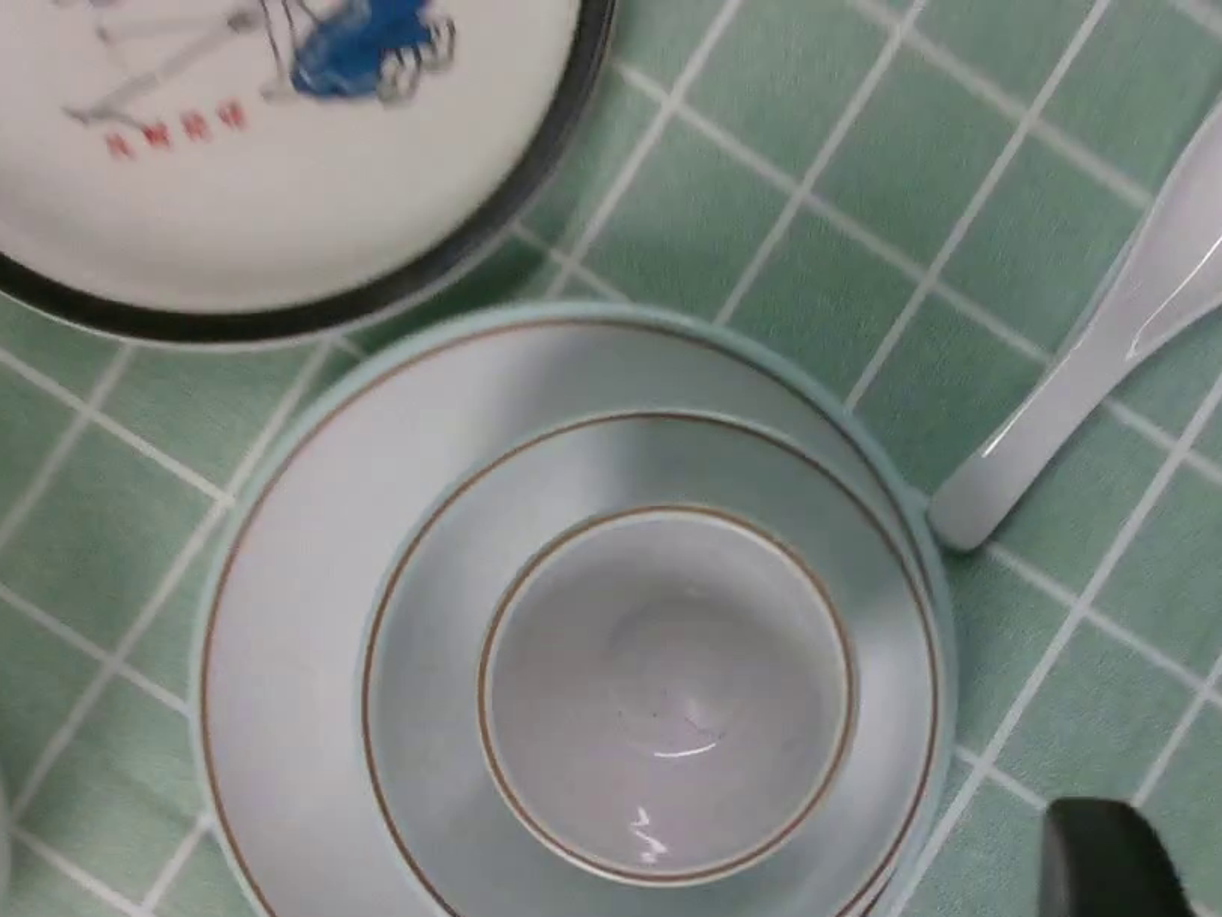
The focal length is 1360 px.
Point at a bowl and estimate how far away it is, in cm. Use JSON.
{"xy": [664, 660], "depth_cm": 34.0}
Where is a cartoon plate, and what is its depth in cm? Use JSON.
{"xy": [215, 170], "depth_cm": 33.7}
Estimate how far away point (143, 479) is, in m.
0.34
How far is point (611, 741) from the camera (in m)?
0.34
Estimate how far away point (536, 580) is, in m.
0.33
